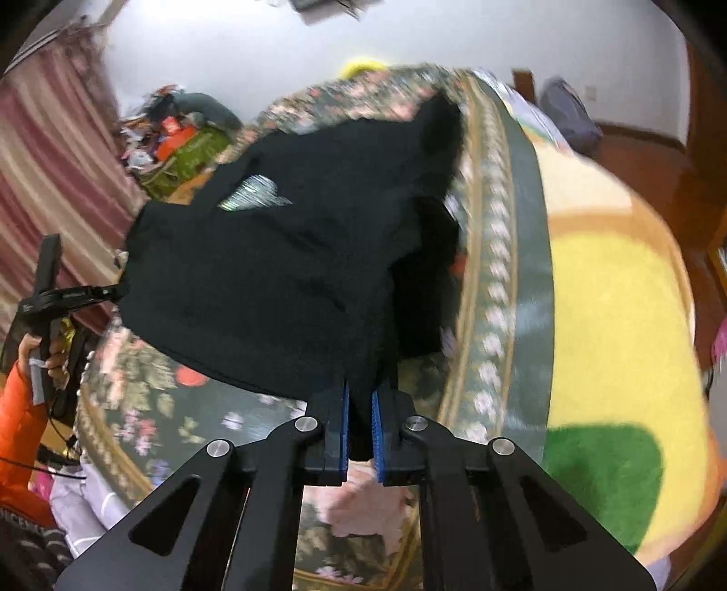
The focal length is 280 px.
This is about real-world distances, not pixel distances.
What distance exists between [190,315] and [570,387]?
26.9cm

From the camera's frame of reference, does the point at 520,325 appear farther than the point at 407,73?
No

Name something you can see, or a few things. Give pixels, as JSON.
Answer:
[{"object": "orange sleeve", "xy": [13, 421]}, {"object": "floral cloth", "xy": [181, 409]}]

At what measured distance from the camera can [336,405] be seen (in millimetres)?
89

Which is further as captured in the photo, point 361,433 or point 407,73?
point 407,73

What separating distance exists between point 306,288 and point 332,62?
1542 millimetres

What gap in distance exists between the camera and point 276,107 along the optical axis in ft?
2.28

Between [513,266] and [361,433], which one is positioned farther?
[513,266]

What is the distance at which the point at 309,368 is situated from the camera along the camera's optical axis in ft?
0.52

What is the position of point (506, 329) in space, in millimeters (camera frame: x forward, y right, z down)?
(150, 90, 17)

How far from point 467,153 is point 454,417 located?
222mm

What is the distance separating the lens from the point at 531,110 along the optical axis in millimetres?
356

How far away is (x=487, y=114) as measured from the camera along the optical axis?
0.24 meters

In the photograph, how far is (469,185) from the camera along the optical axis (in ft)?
0.68

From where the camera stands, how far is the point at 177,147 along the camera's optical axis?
120.2 centimetres

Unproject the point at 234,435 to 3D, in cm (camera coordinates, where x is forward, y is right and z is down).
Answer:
(14.4, -7.3, 8.0)

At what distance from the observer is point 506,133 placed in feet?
0.68

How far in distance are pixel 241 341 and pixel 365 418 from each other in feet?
0.38
